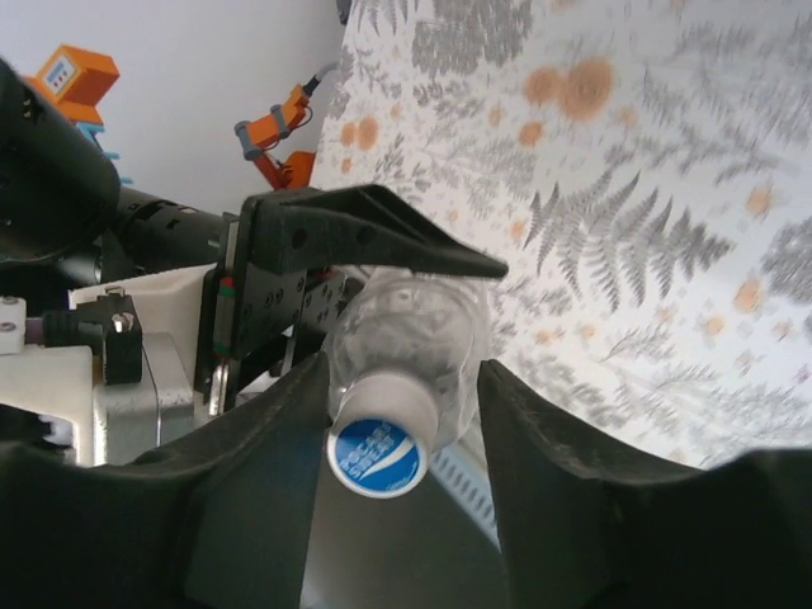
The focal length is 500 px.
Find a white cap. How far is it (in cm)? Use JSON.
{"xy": [382, 437], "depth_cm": 13.4}
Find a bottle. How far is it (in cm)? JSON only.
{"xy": [407, 348], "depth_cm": 16.8}
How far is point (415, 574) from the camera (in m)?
0.56
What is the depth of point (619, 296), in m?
0.37
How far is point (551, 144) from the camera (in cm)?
40.9
